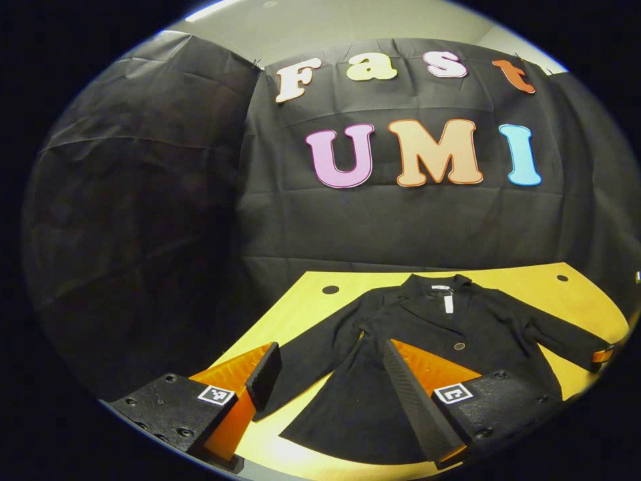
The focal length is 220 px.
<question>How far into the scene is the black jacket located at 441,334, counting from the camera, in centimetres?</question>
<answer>34.3 cm, roughly.</answer>
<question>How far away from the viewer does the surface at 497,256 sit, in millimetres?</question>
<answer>Depth: 611 mm.</answer>
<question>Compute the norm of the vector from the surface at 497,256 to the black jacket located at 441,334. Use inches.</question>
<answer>Roughly 21.2 in in a straight line.</answer>
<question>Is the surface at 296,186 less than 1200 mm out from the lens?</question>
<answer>Yes</answer>
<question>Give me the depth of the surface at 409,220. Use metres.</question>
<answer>Depth: 0.741 m.</answer>
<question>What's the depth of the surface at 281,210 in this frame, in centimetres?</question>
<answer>Around 95.2 cm.</answer>
